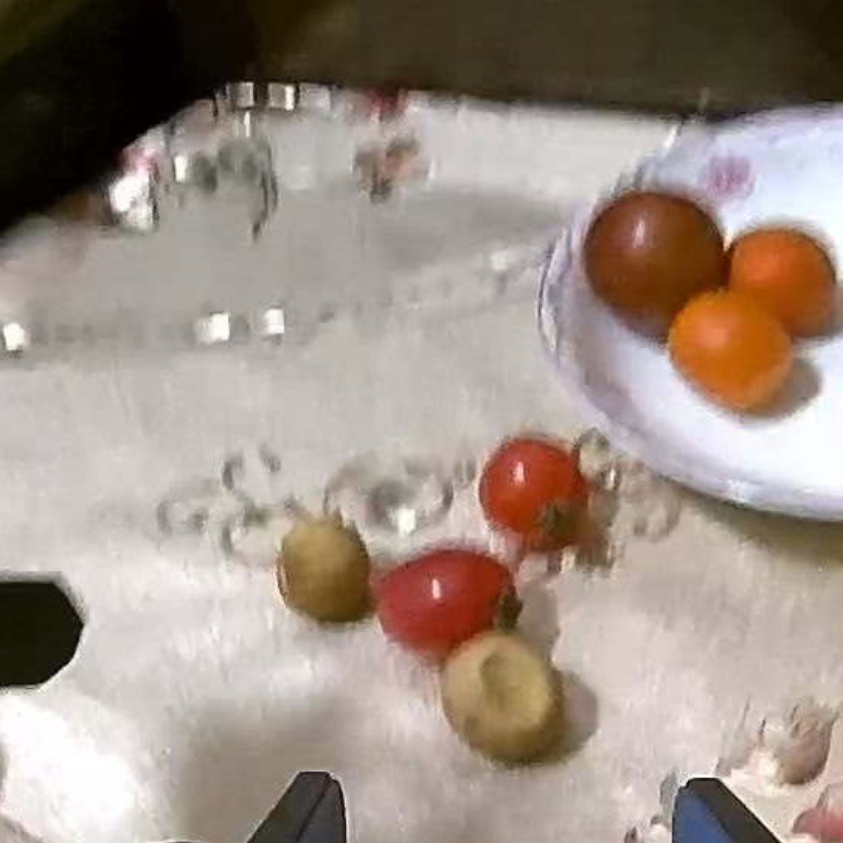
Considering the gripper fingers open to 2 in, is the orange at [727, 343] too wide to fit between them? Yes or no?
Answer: no
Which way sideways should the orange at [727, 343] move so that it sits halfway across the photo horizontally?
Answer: left
